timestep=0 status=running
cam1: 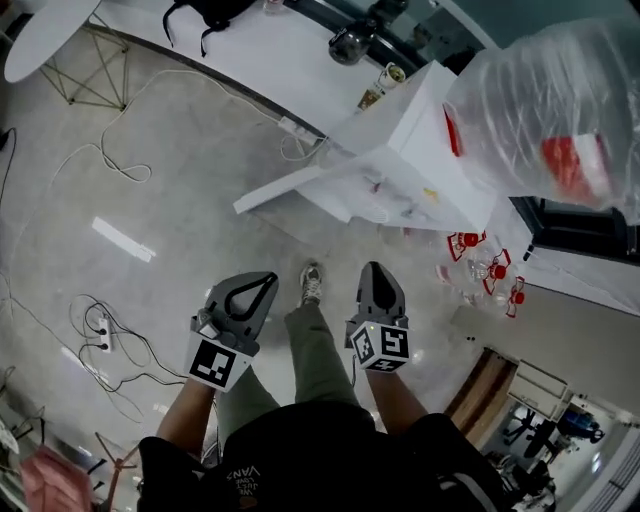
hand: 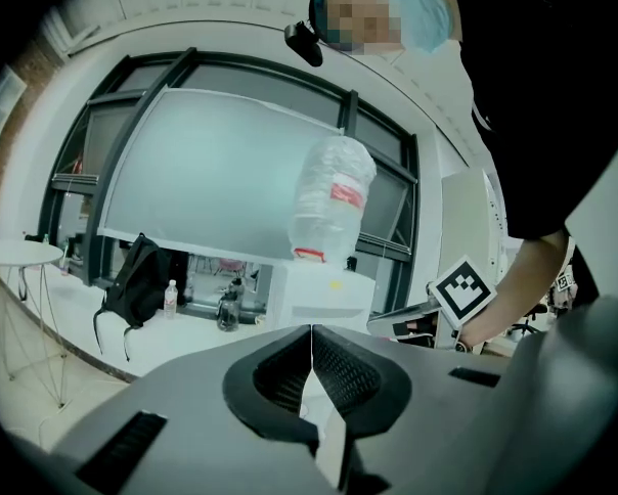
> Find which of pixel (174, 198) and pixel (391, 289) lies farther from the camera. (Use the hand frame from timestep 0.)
pixel (391, 289)
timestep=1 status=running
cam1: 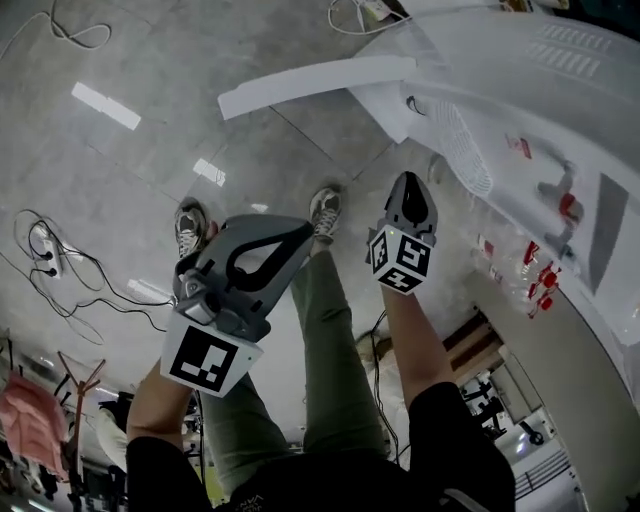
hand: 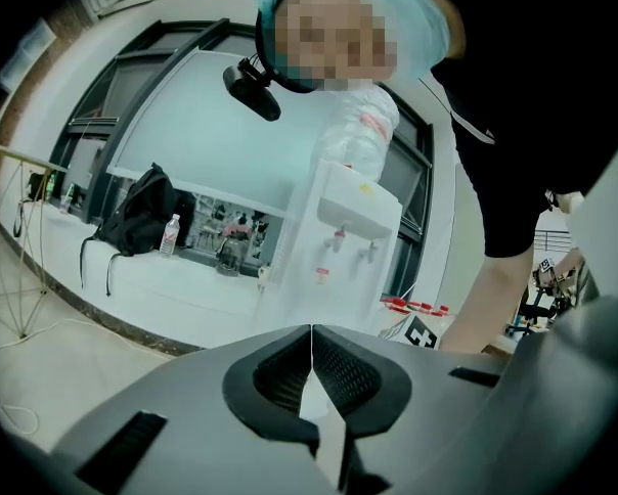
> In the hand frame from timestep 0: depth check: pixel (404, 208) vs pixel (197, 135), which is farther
pixel (404, 208)
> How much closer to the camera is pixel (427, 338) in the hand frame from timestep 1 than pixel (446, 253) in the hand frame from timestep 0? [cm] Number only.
90.4
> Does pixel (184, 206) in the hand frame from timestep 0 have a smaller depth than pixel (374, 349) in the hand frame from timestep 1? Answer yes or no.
no
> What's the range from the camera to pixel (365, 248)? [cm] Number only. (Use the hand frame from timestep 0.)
130.9
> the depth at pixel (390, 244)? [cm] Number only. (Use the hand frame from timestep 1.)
47.4
